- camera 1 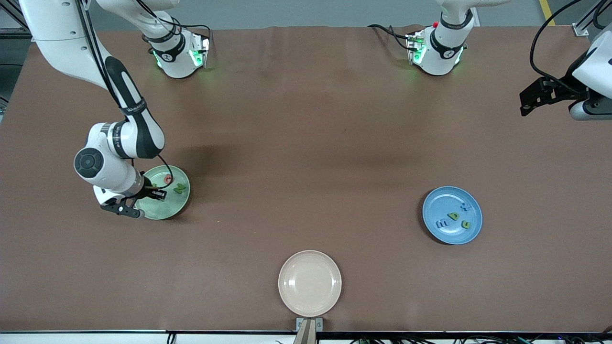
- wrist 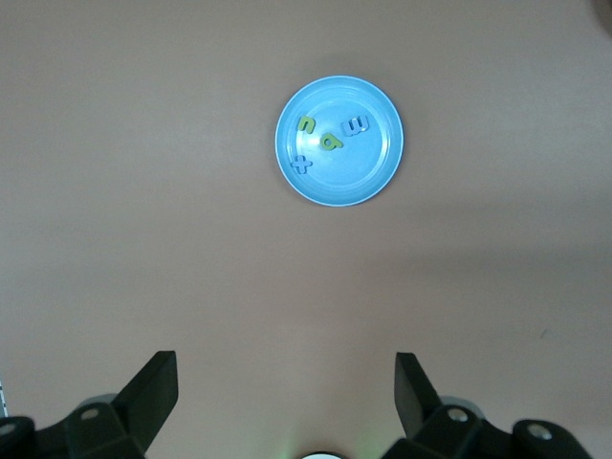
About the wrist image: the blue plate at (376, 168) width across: 200 millimeters
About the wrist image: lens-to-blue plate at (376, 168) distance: 592 millimeters
